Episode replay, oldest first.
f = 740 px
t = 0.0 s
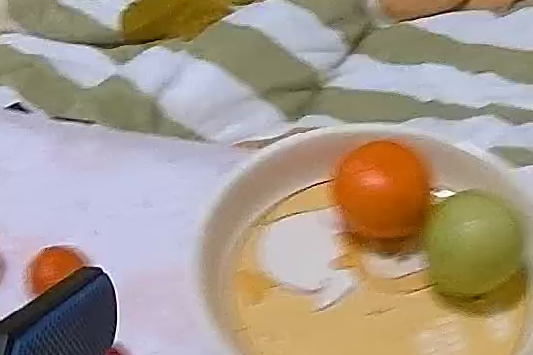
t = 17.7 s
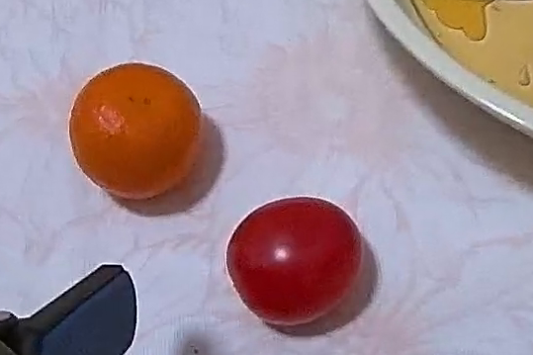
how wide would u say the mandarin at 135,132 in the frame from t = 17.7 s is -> A grasp on the mandarin at 135,132 in the frame from t = 17.7 s requires a jaw opening of about 38 mm.
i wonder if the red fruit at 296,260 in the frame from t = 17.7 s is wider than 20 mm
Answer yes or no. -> Yes
